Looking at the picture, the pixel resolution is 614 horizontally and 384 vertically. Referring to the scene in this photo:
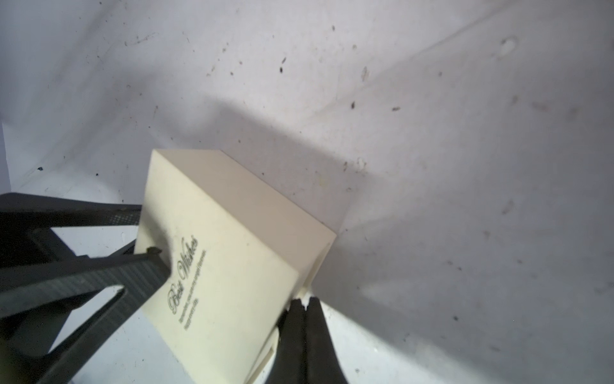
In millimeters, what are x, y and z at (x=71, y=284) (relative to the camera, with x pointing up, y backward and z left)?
(-33, -79, 85)

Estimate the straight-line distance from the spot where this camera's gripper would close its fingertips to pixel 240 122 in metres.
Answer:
0.090

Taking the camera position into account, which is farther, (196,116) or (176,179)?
(196,116)

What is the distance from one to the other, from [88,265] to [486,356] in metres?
0.150

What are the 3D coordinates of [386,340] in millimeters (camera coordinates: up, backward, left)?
(-61, -93, -36)

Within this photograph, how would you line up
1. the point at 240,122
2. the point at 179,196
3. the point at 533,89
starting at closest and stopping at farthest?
the point at 533,89
the point at 179,196
the point at 240,122

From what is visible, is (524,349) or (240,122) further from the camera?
(240,122)

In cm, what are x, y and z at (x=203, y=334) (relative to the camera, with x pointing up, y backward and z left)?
(-5.7, -9.0, 4.2)

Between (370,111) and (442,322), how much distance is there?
8.0cm

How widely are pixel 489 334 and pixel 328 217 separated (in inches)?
2.67

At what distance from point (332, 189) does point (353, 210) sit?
0.012 metres

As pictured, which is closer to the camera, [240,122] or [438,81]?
[438,81]

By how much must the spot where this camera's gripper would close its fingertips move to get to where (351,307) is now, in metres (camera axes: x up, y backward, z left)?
(0.000, -0.003, -0.021)

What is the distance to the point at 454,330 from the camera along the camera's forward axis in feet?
0.262

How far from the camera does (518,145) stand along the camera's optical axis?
0.215ft

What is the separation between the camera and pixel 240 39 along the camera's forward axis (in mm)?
105

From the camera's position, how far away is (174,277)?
96 mm

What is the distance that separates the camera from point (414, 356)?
0.288ft

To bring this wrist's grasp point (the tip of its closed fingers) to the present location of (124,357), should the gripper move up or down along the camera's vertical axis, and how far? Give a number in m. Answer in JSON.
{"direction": "down", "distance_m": 0.105}

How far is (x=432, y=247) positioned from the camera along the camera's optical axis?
0.261 feet

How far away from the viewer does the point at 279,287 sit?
72mm

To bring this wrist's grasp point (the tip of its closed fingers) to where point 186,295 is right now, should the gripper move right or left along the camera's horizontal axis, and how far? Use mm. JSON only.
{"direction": "left", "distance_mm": 51}

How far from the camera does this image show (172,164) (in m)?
0.090

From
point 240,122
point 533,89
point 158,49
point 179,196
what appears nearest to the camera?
point 533,89

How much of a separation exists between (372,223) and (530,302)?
0.053m

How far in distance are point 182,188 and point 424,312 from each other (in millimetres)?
107

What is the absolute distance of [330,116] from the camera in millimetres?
90
